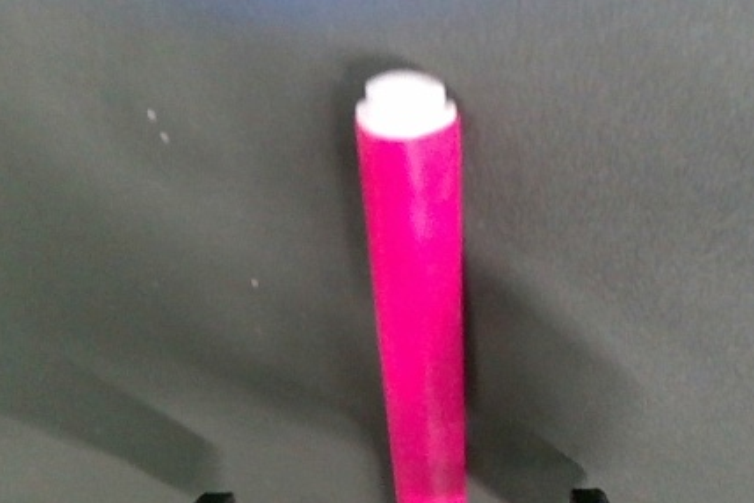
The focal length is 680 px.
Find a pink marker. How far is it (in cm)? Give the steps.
Location: (417, 368)
Opposite edges: (380, 354), (464, 349)
Span in pixels = √((464 − 380)² + (354 − 349)²) = 84 px
Actual span ≈ 1.5 cm
Distance = focal length × actual span / span in pixels = 680 × 1.5 / 84 = 12.1 cm
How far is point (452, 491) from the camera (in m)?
0.13
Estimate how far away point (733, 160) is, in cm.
10.6
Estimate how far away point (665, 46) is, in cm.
9.7
